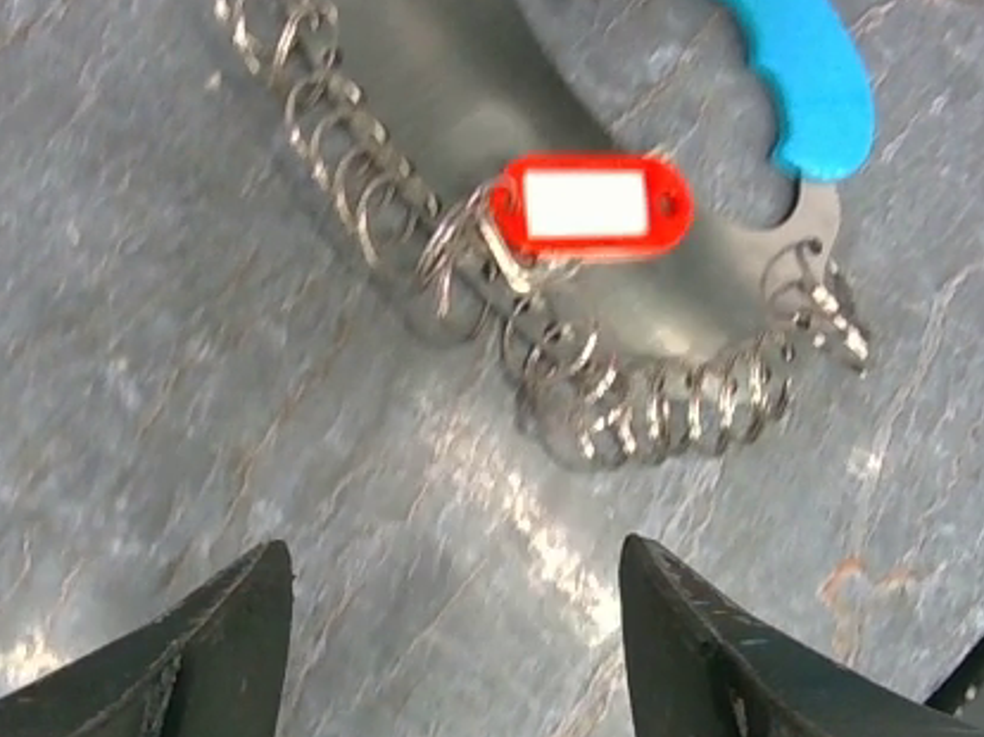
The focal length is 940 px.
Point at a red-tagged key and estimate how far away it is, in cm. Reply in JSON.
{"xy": [590, 208], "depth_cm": 20.8}
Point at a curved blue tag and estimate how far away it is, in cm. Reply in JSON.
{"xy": [802, 51], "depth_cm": 23.0}
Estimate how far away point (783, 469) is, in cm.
22.5
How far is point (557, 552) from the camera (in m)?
0.208
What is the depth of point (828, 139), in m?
0.229
